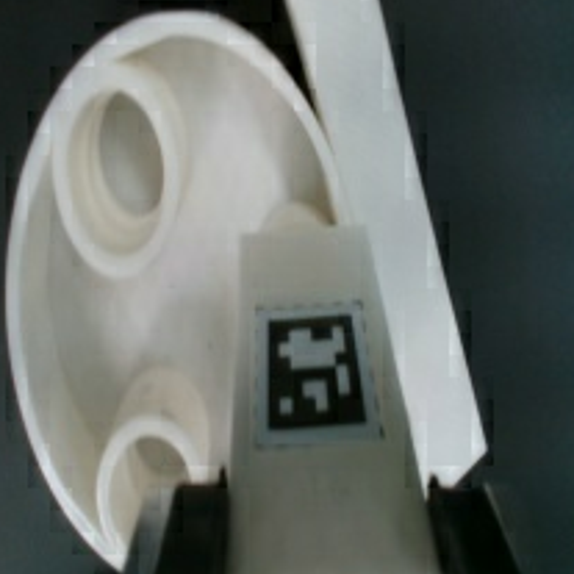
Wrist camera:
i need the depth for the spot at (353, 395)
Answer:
About 79mm.
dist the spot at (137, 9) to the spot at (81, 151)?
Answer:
About 31mm.
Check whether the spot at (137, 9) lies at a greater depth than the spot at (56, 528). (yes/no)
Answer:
No.
